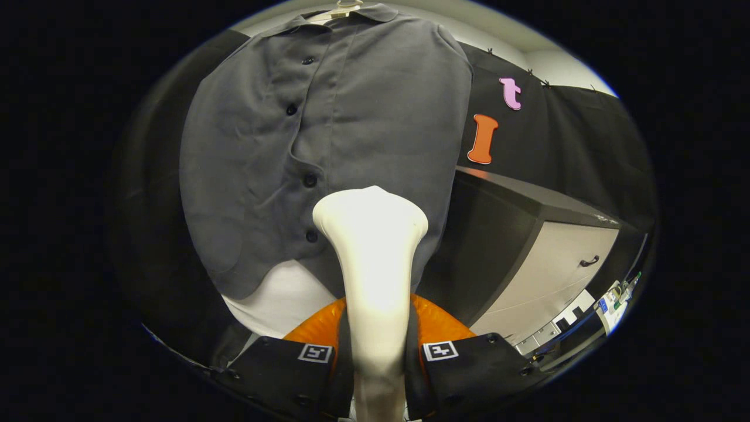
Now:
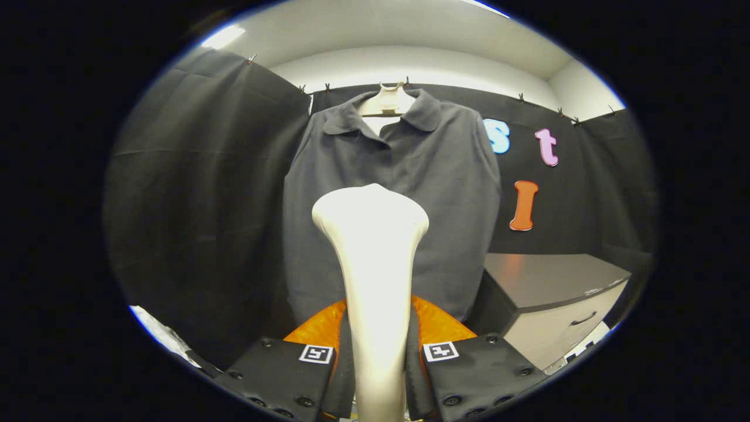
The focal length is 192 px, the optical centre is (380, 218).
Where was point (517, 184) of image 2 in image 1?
[476, 116]
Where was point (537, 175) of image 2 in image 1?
[498, 114]
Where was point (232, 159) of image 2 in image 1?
out of view
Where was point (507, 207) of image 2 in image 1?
[464, 139]
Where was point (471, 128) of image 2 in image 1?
[435, 27]
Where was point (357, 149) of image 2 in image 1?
[292, 38]
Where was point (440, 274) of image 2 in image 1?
[396, 169]
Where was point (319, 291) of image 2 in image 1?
[226, 218]
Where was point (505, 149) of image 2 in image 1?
hidden
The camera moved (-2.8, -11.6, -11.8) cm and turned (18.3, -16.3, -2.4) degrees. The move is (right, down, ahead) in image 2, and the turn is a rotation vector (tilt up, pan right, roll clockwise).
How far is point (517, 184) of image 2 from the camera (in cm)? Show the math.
Match in image 1: (476, 116)
Lens distortion: too large to triangulate
Estimated depth ~ 93.2 cm
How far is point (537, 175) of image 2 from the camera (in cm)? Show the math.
Match in image 1: (498, 114)
Lens distortion: too large to triangulate
Estimated depth ~ 88.4 cm
